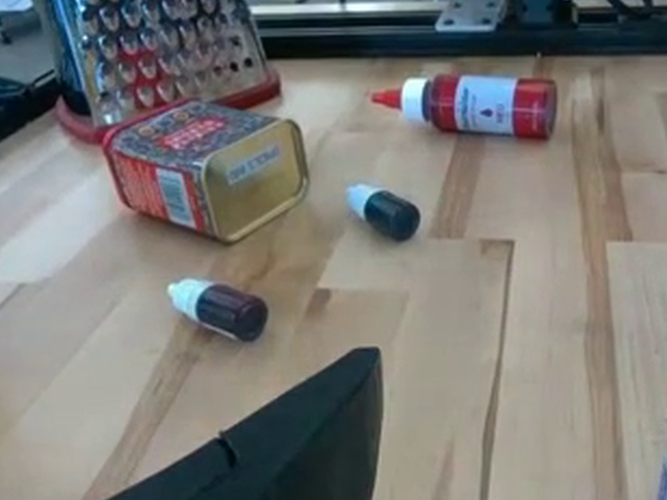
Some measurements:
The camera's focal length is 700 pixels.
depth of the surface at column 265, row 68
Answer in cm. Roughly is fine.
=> It's roughly 55 centimeters from the lens.
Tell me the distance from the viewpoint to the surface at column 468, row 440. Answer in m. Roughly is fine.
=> Approximately 0.24 meters.
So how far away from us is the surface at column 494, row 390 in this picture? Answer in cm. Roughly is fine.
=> Roughly 25 centimeters.
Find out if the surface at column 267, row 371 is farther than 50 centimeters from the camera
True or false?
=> False.
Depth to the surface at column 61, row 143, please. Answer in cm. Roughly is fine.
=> The depth is 52 centimeters.
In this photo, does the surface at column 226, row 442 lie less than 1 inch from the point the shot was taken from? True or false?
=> False.
